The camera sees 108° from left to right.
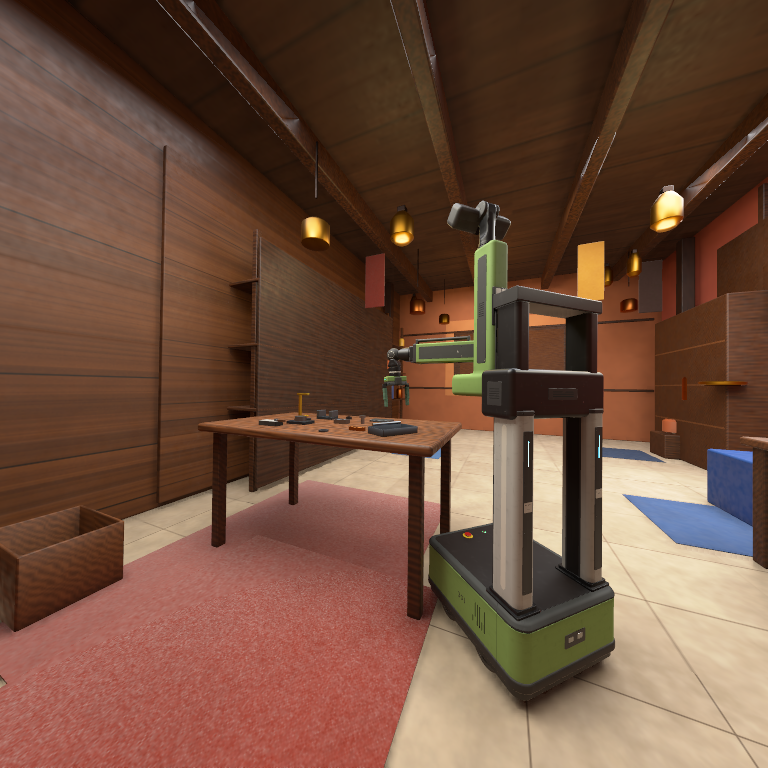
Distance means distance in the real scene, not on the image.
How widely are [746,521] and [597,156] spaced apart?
3221 millimetres

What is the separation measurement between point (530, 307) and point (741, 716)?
1.412m

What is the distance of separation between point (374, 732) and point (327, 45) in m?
3.600

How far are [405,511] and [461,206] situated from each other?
79.97 inches

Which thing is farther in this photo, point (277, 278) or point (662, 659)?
point (277, 278)

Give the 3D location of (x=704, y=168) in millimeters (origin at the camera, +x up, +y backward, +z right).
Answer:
(2256, -2902, 3355)

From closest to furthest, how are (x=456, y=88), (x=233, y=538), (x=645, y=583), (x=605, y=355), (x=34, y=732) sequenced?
(x=34, y=732) < (x=645, y=583) < (x=233, y=538) < (x=456, y=88) < (x=605, y=355)

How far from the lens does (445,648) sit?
1.054 meters

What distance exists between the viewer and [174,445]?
227.4cm

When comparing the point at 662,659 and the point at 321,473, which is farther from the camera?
the point at 321,473

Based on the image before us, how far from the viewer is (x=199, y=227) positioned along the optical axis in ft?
8.026

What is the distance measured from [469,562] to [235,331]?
276.9 cm

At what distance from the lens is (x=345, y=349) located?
388.4 cm

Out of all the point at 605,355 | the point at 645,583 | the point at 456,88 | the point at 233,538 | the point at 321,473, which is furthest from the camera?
the point at 605,355

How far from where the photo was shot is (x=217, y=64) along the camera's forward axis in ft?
6.043

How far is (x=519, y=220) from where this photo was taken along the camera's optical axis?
13.046ft

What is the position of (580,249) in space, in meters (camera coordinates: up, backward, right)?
(1.867, -3.847, 2.727)

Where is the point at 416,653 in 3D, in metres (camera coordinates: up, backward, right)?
(-0.994, -1.022, 0.120)

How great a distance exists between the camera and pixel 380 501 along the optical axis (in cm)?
237.2

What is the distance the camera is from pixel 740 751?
0.763 metres

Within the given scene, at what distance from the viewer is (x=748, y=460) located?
2.057 meters

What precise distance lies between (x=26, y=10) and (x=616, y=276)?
290.79 inches

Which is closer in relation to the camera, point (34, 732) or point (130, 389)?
point (34, 732)
